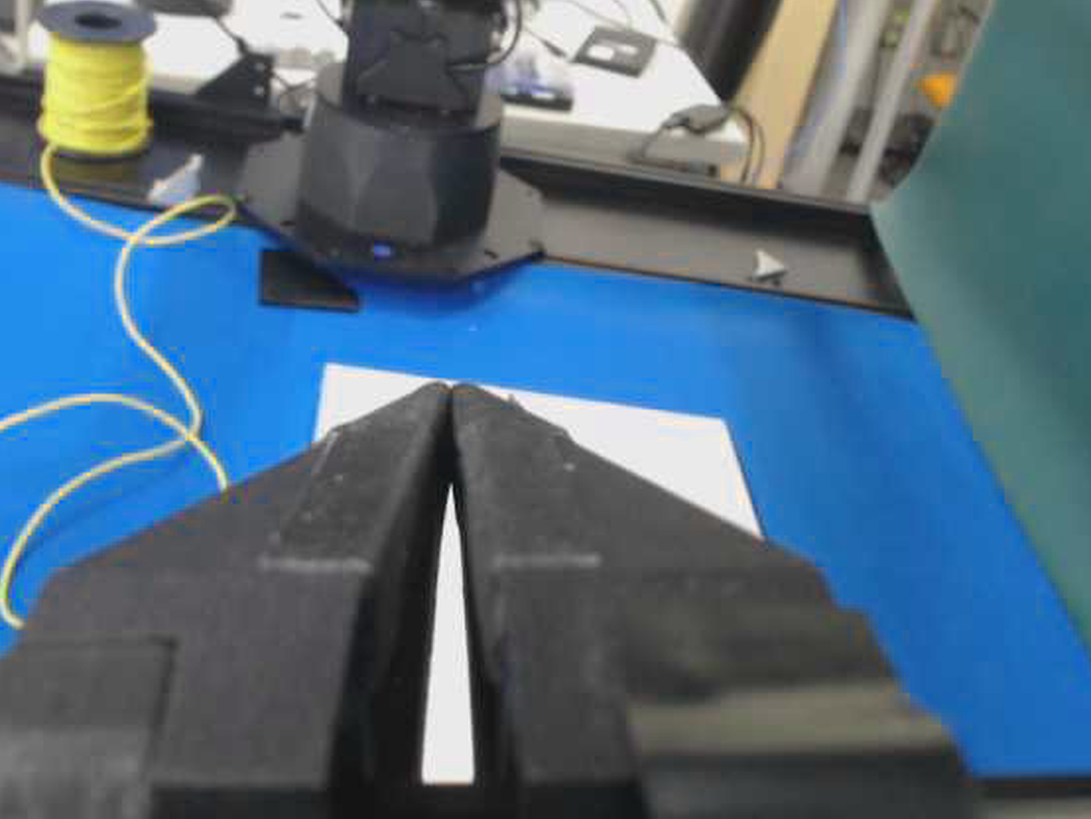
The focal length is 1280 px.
Operator: Check the length of the yellow solder spool. Answer in inches. Number only.
Robot: 3.9
Operator: Let's figure out how wide the yellow solder spool is. Answer in inches. Number only.
Robot: 2.4
